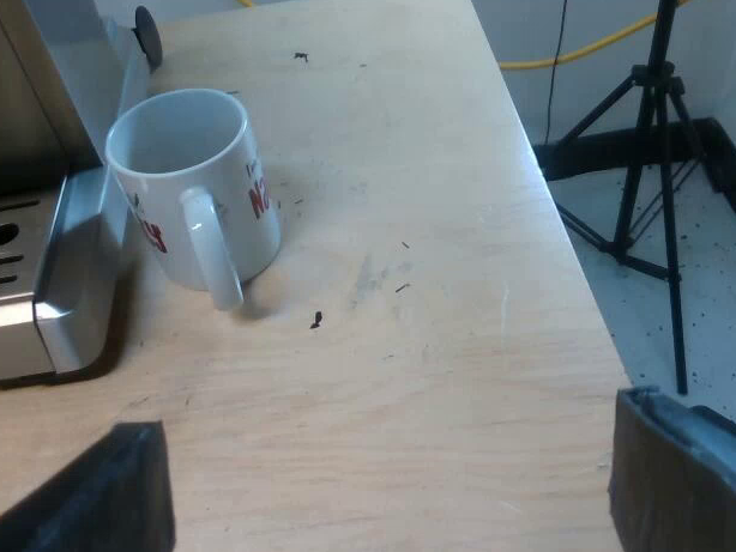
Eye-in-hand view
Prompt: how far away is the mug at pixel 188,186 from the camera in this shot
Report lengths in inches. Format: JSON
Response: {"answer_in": 15.8}

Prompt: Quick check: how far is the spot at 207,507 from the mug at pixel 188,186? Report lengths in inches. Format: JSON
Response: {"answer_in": 6.6}

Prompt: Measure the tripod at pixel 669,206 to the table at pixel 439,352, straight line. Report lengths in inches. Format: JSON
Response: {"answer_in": 36.1}

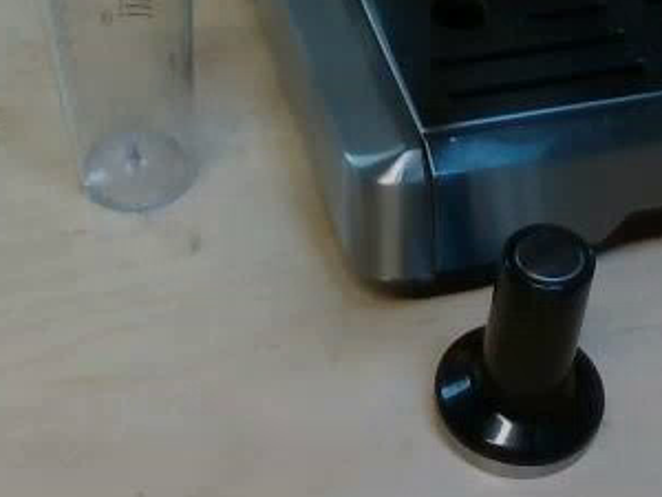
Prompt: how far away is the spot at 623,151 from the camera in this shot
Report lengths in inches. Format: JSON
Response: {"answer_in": 15.9}

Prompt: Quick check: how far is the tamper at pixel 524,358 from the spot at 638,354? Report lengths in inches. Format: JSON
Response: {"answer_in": 2.7}

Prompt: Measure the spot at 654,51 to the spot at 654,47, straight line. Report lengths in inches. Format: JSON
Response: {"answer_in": 0.1}

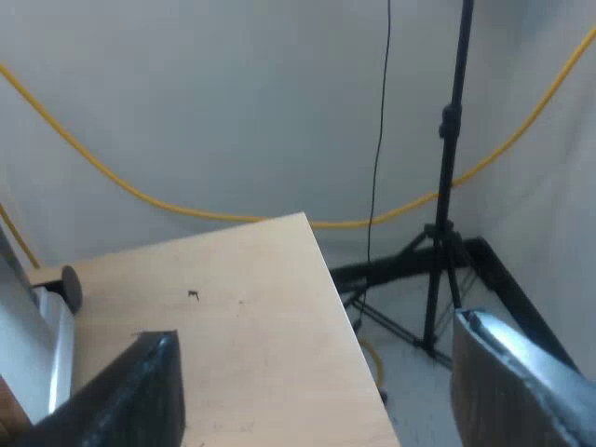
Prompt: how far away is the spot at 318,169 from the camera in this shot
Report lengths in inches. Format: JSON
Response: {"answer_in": 51.7}

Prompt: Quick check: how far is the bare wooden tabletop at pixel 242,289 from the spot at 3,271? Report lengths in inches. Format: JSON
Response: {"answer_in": 10.2}

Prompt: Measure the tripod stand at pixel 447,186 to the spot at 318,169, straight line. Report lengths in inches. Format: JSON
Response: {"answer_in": 12.7}

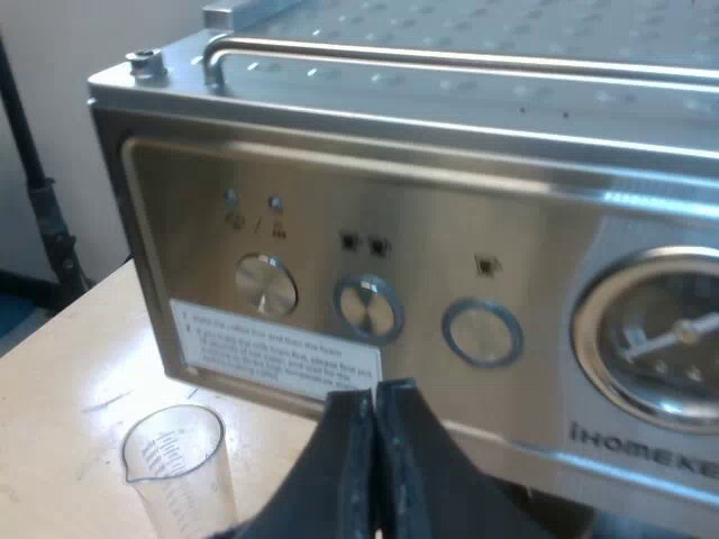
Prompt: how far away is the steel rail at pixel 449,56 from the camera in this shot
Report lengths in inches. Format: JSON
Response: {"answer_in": 6.0}

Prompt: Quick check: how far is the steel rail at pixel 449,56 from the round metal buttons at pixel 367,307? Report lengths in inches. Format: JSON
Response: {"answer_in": 2.5}

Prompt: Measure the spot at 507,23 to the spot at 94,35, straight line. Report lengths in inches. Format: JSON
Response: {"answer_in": 40.6}

